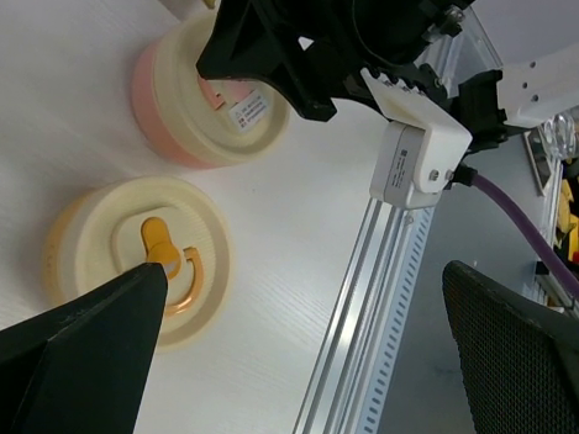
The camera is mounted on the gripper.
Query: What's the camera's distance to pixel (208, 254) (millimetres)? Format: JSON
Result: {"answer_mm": 342}
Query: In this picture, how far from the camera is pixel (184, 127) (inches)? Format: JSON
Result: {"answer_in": 13.4}
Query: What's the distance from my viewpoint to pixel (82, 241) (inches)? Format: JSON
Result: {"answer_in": 10.9}
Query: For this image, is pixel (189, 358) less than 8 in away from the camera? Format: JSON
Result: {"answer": false}
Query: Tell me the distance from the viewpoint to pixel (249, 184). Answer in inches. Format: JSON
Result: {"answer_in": 17.8}
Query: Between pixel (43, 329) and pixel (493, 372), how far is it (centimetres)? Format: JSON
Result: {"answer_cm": 9.7}
